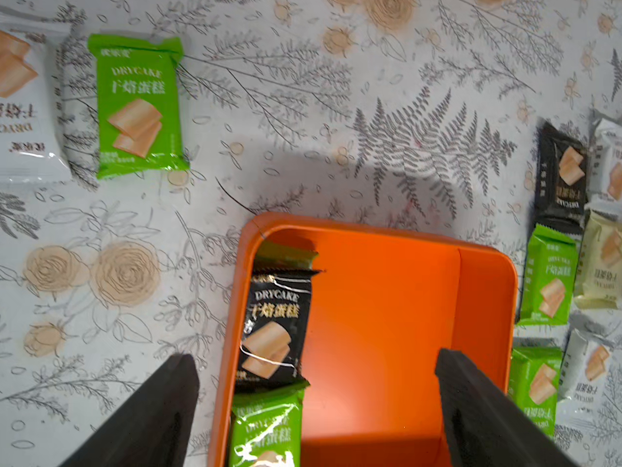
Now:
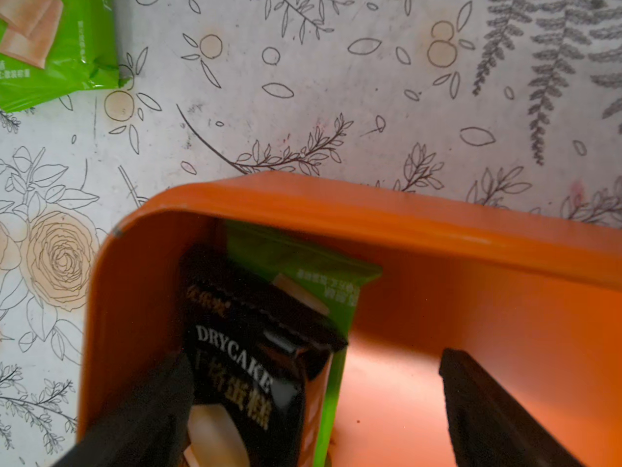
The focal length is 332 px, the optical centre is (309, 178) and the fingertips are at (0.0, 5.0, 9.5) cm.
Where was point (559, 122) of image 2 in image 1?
[383, 189]
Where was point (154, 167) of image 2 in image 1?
[200, 211]
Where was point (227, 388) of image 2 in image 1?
[274, 312]
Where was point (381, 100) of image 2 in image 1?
[319, 178]
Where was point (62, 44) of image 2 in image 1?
[158, 145]
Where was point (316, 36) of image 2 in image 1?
[290, 148]
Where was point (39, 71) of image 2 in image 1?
[141, 159]
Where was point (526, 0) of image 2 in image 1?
[371, 142]
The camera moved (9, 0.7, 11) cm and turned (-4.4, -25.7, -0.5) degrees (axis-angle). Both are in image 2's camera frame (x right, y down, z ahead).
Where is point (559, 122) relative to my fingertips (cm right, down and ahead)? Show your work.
Same point in image 1: (383, 189)
Lens distortion: small, but non-square pixels can throw off triangulation
Depth by eye ~ 10.2 cm
Right of the camera = (x - centre x) * depth / focal length = (559 - 309) * 10.2 / 332 = 7.7 cm
Down from the camera = (y - centre y) * depth / focal length = (122 - 178) * 10.2 / 332 = -1.7 cm
From the fingertips = (right, down, depth) - fingertips = (7.7, -1.7, 10.2) - (0.0, 5.0, 9.5) = (7.7, -6.7, 0.7) cm
Would the fingertips close on that exact spot? no
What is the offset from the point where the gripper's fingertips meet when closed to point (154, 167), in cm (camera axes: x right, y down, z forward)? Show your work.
Same point in image 1: (200, 211)
Lens distortion: small
With the camera's turn undone = (200, 211) rotated by (4.4, 25.7, 0.5) degrees = (353, 184)
Parallax in x = 353 - 154 = 199 px
Pixels from centre = 353 - 309 = 44 px
Depth = (focal length * move right - pixels from centre * move ahead) / parallax = (332 * 9 - 44 * 11) / 199 = (2988 - 484) / 199 = 2504 / 199 = 12.6 cm
Right of the camera = (x - centre x) * depth / focal length = (154 - 309) * 12.6 / 332 = -5.9 cm
Down from the camera = (y - centre y) * depth / focal length = (167 - 178) * 12.6 / 332 = -0.4 cm
From the fingertips = (right, down, depth) - fingertips = (-5.9, -0.4, 12.6) - (0.0, 5.0, 9.5) = (-5.9, -5.4, 3.1) cm
Would the fingertips close on that exact spot? no
